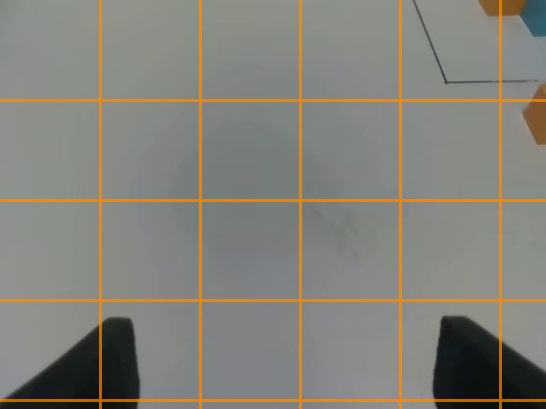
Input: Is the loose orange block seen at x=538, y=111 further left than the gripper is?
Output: no
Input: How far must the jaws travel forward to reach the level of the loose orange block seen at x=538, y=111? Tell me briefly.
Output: 296 millimetres more.
